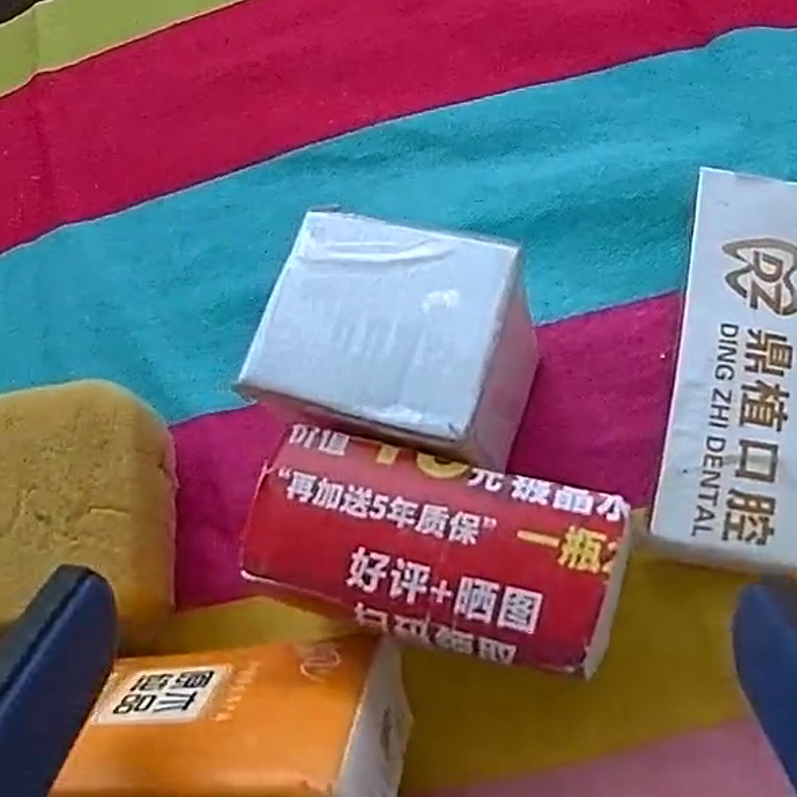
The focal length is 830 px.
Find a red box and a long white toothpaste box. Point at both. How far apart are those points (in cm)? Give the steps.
Red box: pixel (464, 559), depth ≈ 11.5 cm
Long white toothpaste box: pixel (749, 400), depth ≈ 14.2 cm
Gap in the image plane ≈ 5.7 cm
Depth gap = 14.2 - 11.5 = 2.7 cm
Straight-line distance = √(gap in the image plane² + depth gap²) = √(5.7² + 2.7²) = 6.3 cm
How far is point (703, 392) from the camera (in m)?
0.145
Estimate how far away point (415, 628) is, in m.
0.115
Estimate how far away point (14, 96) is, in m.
0.239
